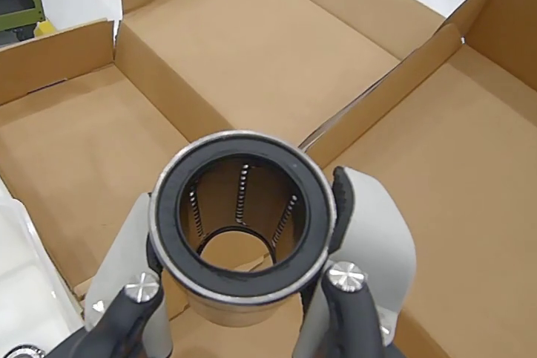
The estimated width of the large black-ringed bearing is 2.0 inches.
